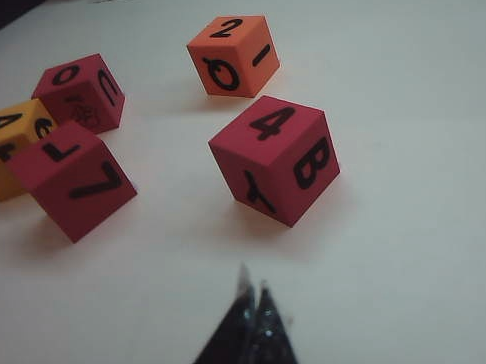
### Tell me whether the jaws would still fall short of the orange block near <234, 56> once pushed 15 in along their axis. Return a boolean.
false

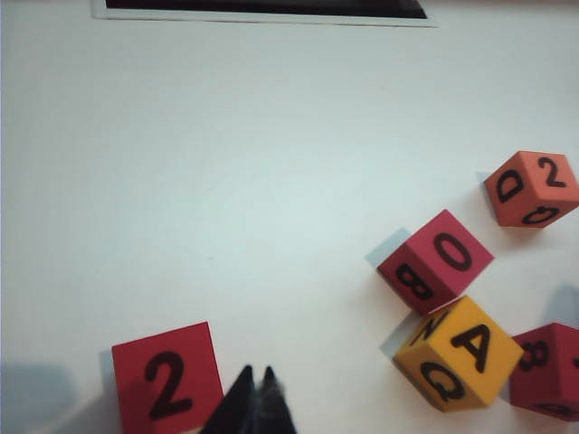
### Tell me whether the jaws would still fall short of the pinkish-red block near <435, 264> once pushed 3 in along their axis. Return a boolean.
true

